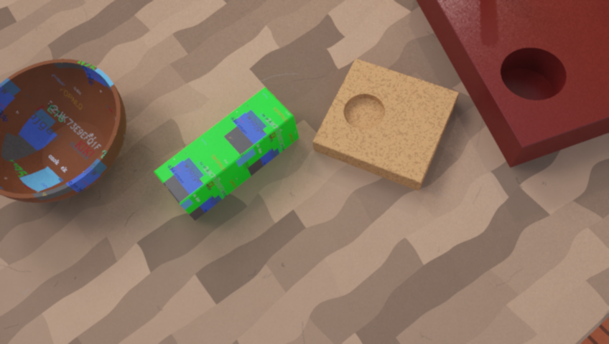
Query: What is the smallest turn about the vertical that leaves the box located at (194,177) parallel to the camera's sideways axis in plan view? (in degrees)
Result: ~40°
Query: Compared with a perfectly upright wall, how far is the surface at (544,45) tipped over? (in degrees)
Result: ~89°
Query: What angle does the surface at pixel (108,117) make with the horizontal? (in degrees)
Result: ~40°
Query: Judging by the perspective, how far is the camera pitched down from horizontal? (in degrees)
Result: ~66°
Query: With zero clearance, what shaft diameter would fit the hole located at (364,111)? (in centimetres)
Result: ~3 centimeters
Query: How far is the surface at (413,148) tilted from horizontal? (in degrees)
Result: ~0°
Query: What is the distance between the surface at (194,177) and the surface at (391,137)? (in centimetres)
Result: ~13 centimeters
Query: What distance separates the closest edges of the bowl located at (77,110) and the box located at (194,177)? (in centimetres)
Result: ~3 centimeters
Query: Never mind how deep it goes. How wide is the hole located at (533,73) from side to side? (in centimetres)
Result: ~4 centimeters
